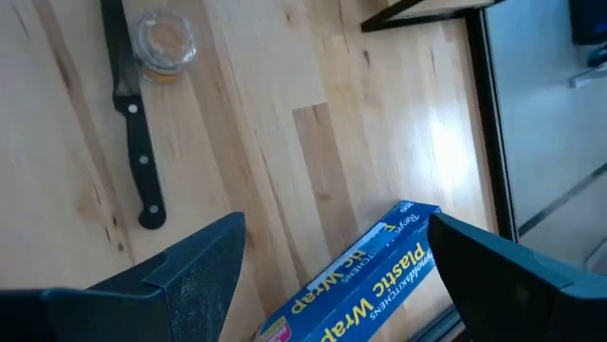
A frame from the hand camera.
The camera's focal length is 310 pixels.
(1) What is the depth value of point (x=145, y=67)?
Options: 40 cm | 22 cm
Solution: 22 cm
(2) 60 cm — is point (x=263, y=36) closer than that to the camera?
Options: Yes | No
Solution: Yes
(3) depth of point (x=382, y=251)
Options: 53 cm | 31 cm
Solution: 31 cm
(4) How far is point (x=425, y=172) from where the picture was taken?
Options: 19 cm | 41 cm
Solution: 41 cm
